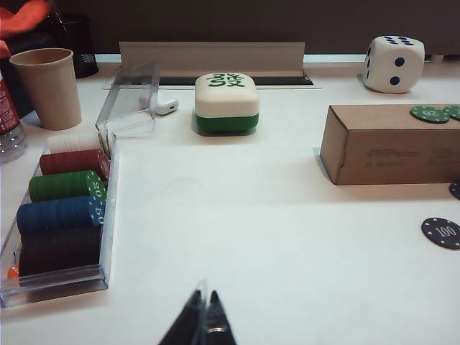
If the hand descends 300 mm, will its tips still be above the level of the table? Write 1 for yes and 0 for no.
0
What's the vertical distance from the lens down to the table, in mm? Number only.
217
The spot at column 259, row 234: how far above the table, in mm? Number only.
0
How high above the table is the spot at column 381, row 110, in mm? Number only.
66
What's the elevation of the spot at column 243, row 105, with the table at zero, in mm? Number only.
47
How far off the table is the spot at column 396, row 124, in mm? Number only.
67
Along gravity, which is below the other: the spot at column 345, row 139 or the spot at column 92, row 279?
spot at column 92, row 279
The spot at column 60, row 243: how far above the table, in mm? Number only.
39
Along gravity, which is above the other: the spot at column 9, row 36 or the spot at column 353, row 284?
spot at column 9, row 36
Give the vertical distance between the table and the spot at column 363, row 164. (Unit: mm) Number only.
26
